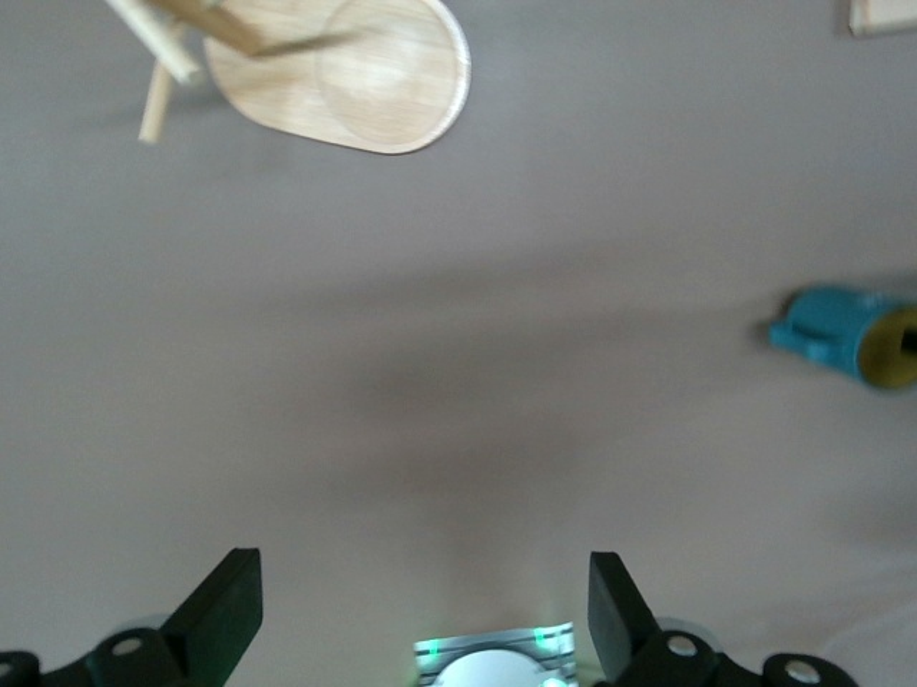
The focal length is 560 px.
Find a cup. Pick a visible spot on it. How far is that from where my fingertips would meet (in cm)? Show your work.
Where the fingertips would meet: pixel (427, 559), depth ≈ 16.4 cm
Cup: pixel (838, 334), depth ≈ 47.1 cm
Ahead = object depth - fingertip depth = 47.1 - 16.4 = 30.7 cm
Right of the fingertips ≈ 33.2 cm
Down from the fingertips ≈ -7.5 cm
Distance = √(ahead² + right² + down²) = √(30.7² + 33.2² + (-7.5)²) = 45.8 cm
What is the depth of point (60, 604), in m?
0.64
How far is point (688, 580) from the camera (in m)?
0.67
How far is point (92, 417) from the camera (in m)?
0.56
